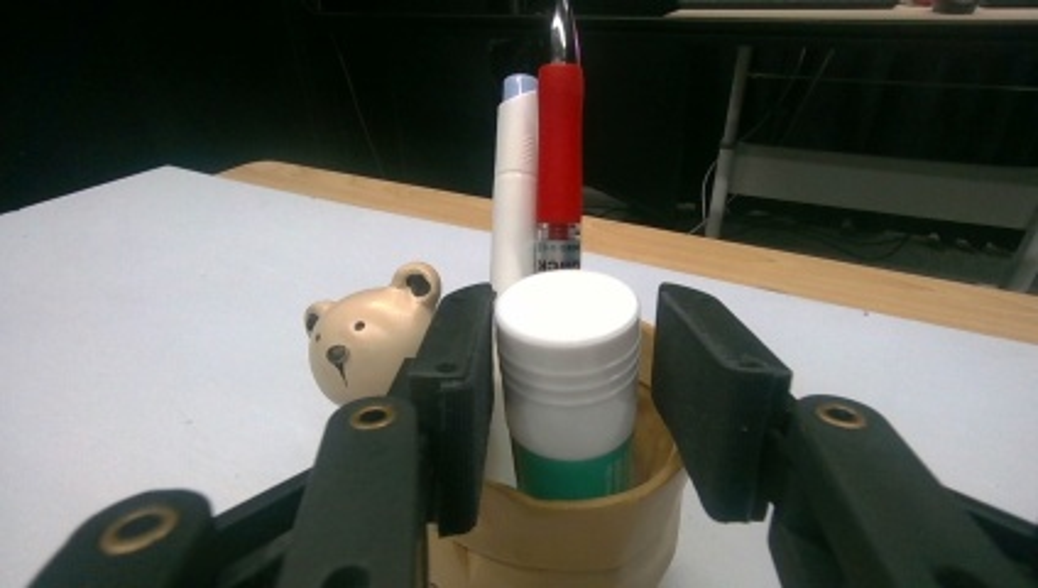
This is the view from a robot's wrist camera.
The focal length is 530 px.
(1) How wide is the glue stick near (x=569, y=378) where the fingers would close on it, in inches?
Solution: 0.8 inches
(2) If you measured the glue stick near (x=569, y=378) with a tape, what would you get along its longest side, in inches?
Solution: 1.4 inches
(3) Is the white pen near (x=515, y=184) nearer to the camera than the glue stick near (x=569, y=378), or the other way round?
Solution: the glue stick
